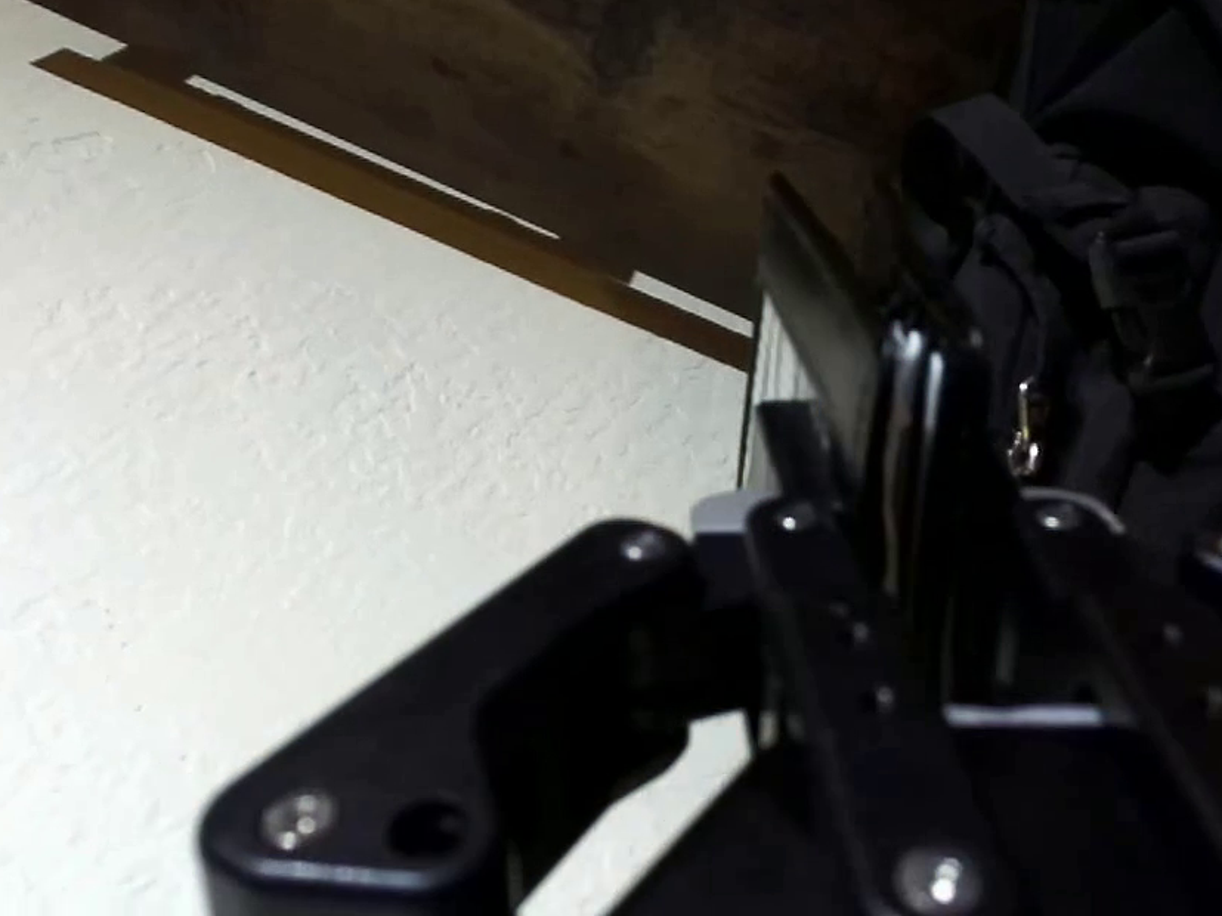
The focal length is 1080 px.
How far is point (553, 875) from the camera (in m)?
0.317
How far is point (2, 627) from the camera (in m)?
0.315
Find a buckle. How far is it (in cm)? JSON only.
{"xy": [1141, 263], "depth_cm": 28.7}
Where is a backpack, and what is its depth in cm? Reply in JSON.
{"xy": [1193, 216], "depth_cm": 30.3}
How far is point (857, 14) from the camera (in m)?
0.475
